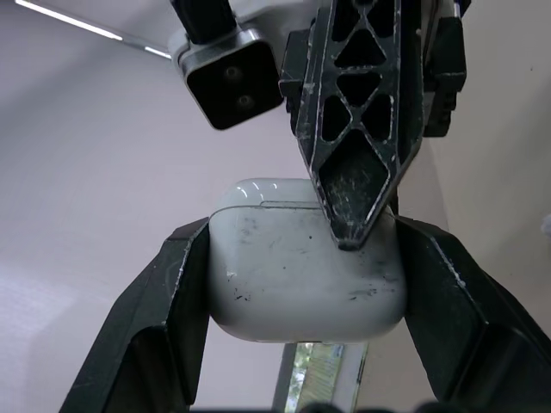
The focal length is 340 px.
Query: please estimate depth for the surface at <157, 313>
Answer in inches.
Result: Around 2.4 in
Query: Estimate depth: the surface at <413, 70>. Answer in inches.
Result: Around 3.0 in
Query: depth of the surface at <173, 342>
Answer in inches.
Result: Around 2.5 in
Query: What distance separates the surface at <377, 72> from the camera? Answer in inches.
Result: Around 2.9 in
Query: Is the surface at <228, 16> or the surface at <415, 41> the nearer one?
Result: The surface at <415, 41>
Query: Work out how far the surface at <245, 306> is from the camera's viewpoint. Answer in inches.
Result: Around 3.1 in
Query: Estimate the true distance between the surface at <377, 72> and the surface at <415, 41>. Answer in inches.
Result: Around 0.6 in
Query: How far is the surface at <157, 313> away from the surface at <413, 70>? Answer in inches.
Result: Around 2.9 in
